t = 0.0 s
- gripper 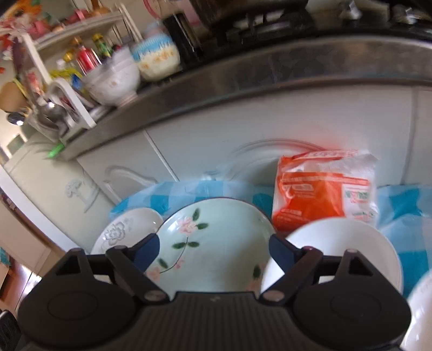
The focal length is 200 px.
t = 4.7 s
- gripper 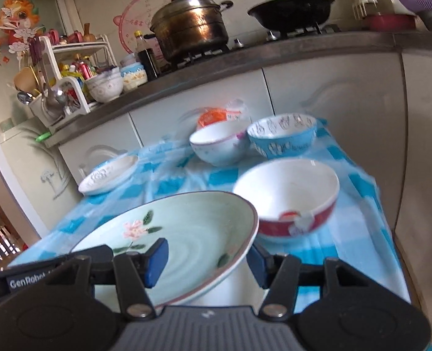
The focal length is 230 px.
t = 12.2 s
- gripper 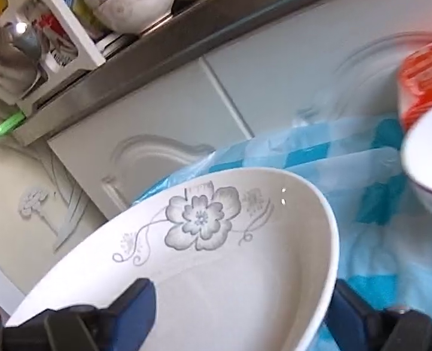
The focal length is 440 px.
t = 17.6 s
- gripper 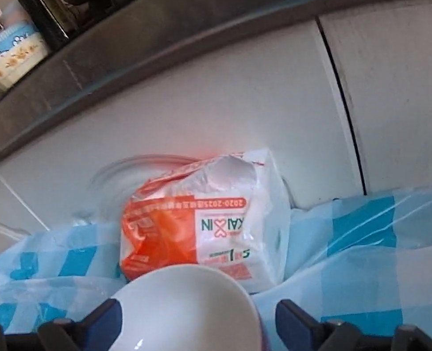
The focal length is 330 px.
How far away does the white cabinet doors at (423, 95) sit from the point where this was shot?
Depth: 0.179 meters.
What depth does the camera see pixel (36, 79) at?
0.215 meters.
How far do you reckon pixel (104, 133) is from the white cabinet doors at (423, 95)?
About 0.243 meters.
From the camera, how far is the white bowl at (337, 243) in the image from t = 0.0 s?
0.157 meters.
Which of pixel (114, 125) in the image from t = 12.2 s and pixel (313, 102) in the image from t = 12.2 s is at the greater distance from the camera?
That would be pixel (114, 125) in the image from t = 12.2 s.
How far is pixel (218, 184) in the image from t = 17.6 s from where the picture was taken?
I'd say 0.211 meters.
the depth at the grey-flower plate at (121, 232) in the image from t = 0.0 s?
Depth: 0.346 meters.
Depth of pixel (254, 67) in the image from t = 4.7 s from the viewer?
0.491 meters.
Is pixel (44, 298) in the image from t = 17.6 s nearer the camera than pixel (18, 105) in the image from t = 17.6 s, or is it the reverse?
I'd say pixel (18, 105) in the image from t = 17.6 s.
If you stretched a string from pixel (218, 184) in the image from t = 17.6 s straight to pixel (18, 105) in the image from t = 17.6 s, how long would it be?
Best guess: 0.176 meters.
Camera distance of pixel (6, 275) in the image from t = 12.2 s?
Looks like 0.709 meters.
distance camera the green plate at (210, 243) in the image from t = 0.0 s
That's 0.256 meters.
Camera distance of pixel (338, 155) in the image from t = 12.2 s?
Its depth is about 0.423 meters.
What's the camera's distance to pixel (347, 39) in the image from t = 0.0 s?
Its depth is about 0.103 meters.
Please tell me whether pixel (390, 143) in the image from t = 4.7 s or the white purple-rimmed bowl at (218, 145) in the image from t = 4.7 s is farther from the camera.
Pixel (390, 143) in the image from t = 4.7 s, by depth.
